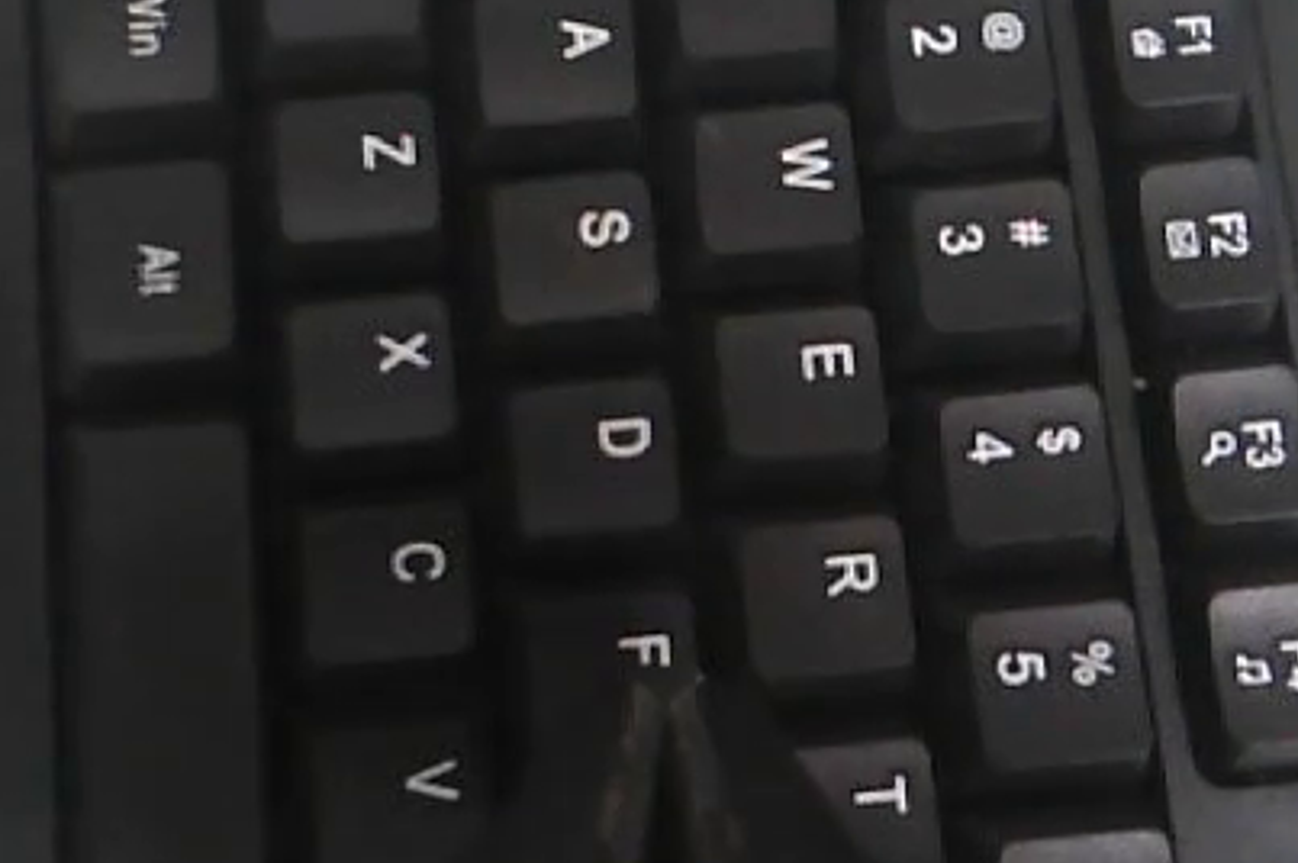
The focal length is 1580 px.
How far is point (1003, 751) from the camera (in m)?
0.133
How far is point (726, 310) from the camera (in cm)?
14.0
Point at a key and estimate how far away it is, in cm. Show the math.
Position in the image: (133, 33)
Edge pixels: (44, 42), (217, 31)
Span in the image = √((217 - 44)² + (42 - 31)²) = 173 px
Real span ≈ 1.6 cm
Depth = focal length · real span / span in the image = 1580 · 1.6 / 173 = 14.6 cm
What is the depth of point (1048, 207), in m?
0.140
